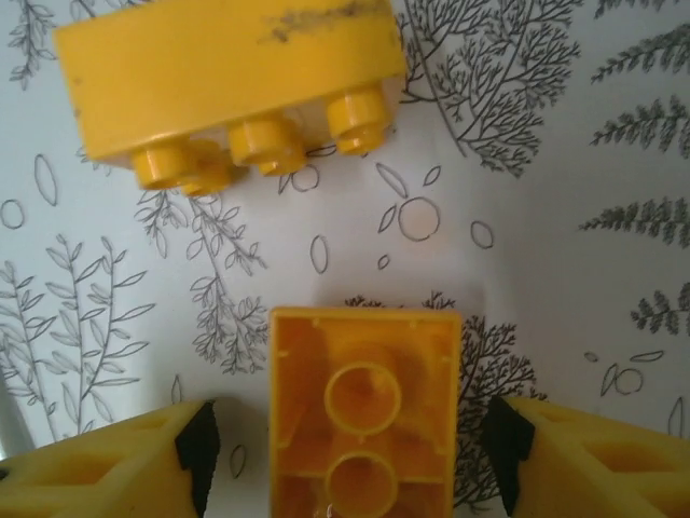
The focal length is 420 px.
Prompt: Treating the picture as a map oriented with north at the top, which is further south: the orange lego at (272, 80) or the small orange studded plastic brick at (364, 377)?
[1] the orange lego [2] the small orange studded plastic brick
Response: [2] the small orange studded plastic brick

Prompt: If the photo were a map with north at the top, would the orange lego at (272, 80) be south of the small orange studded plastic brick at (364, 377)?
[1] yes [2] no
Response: [2] no

